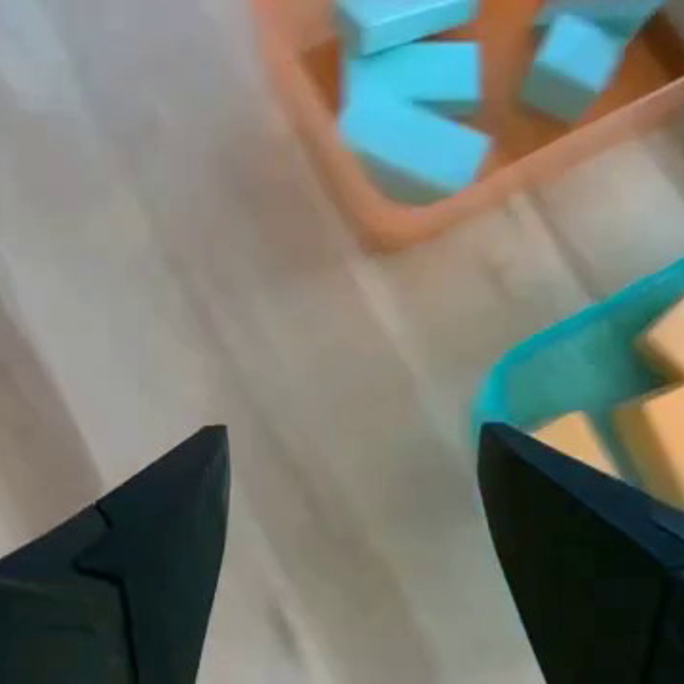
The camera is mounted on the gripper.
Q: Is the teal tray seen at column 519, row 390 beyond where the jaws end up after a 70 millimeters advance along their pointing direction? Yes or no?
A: yes
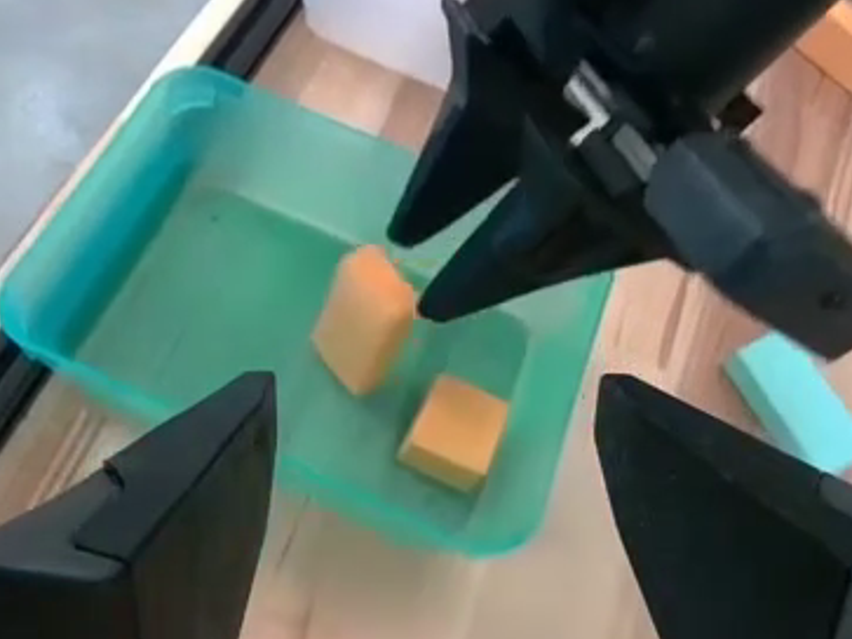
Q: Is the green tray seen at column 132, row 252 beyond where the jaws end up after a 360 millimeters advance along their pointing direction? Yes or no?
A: no
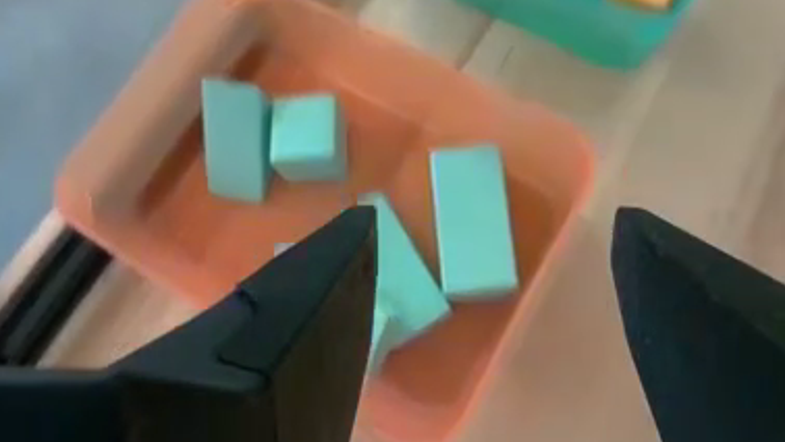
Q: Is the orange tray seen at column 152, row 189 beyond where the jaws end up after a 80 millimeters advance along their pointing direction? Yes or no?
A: yes
